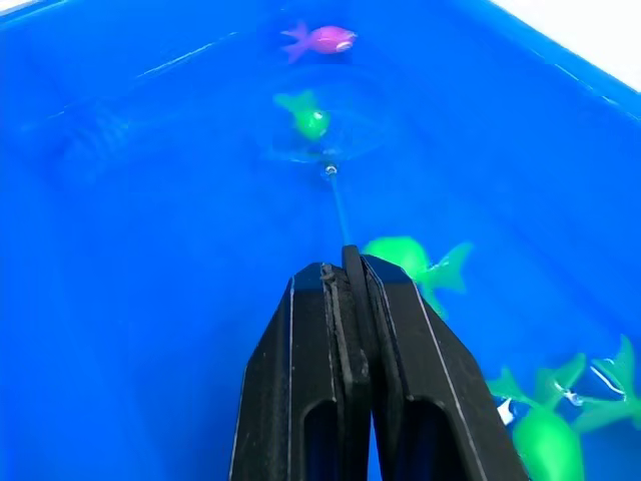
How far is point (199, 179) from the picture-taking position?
0.609 feet

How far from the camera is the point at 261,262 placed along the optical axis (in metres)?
0.164

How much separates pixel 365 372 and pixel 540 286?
11.9cm

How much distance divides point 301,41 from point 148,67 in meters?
0.082

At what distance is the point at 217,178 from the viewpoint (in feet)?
0.607

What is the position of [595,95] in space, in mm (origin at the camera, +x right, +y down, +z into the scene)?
(88, -45, 123)

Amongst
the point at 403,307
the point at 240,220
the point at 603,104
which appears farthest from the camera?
the point at 240,220

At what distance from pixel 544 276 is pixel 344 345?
12.1 cm

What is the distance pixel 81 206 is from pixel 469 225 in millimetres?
175

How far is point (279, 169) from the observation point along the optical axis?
185mm

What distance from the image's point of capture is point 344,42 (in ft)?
0.674

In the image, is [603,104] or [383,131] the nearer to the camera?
[603,104]

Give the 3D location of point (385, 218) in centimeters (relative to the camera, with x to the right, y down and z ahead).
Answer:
(2.8, -0.8, 16.9)

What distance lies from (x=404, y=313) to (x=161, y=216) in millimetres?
142

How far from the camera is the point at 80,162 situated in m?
0.191

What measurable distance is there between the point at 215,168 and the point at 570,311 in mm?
162

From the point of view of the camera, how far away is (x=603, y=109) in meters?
0.123

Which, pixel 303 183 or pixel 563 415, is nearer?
pixel 563 415

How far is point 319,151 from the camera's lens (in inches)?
7.36

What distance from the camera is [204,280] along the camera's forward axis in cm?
16.1

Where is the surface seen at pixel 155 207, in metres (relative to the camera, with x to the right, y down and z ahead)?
(-0.076, -0.014, 0.180)

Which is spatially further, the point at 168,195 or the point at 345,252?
the point at 168,195

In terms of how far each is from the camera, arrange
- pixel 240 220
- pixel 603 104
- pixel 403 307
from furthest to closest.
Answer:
pixel 240 220 > pixel 603 104 > pixel 403 307
